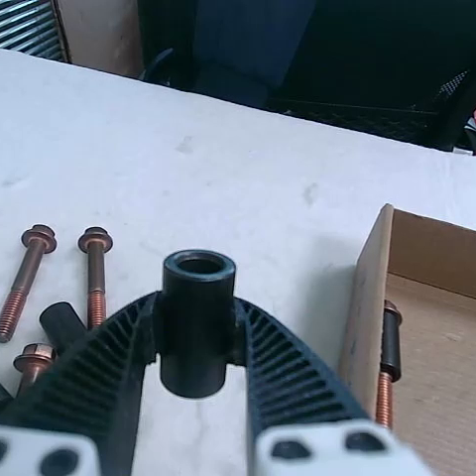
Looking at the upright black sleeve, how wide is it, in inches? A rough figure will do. 1 inch
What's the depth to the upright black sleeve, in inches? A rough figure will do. 5 inches
